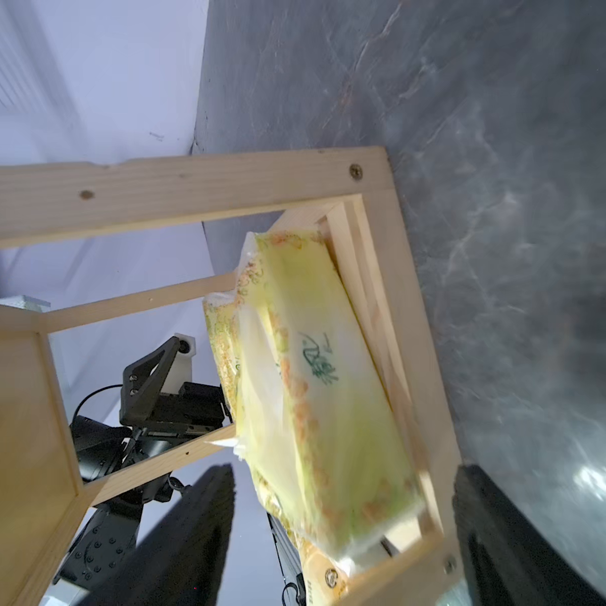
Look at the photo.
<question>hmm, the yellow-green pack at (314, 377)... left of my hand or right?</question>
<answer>Left.</answer>
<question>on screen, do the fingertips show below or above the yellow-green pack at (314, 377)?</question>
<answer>Below.</answer>
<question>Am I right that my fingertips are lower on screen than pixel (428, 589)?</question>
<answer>No.</answer>
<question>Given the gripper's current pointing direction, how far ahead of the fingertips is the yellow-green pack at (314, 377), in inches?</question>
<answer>Around 1.9 in.</answer>
